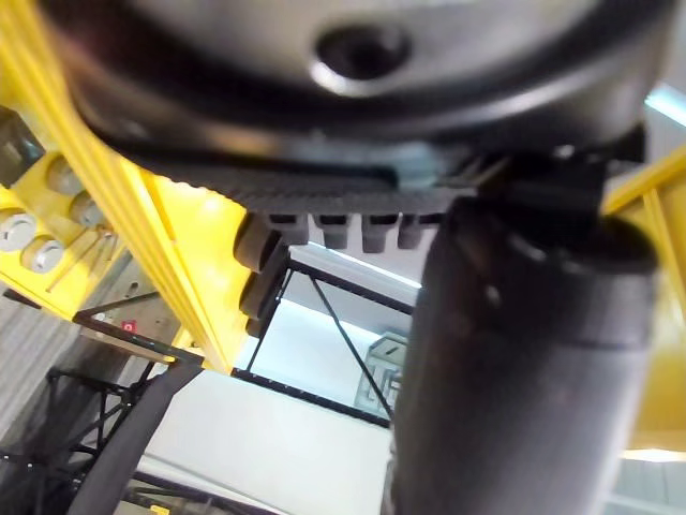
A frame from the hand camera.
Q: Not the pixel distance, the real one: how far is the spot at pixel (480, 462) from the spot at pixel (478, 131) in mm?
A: ~51mm
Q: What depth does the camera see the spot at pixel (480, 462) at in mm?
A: ~52mm
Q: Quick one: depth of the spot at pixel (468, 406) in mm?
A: ~52mm
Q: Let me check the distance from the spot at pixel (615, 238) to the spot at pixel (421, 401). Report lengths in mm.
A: ~40mm
